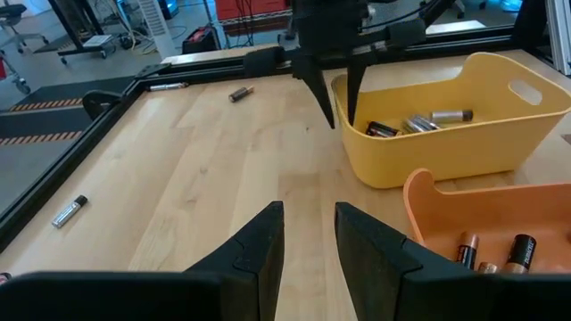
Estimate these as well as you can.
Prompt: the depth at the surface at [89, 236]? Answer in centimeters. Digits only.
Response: 31.2

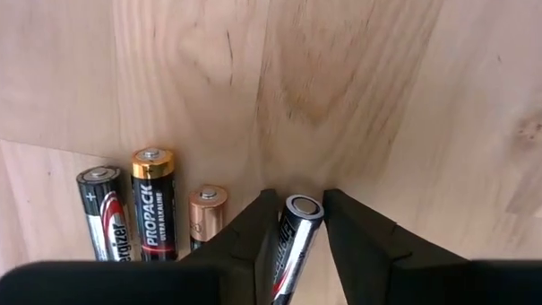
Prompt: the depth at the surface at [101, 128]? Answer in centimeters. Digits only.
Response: 9.5

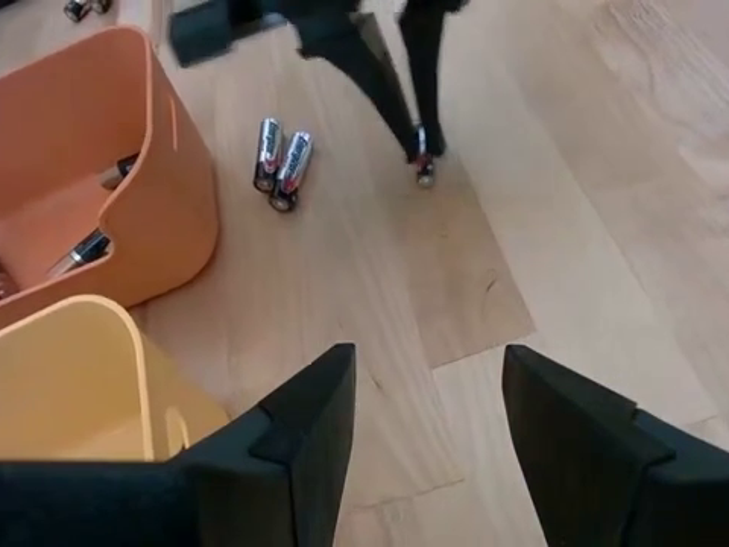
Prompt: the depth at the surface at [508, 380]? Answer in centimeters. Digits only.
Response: 10.2

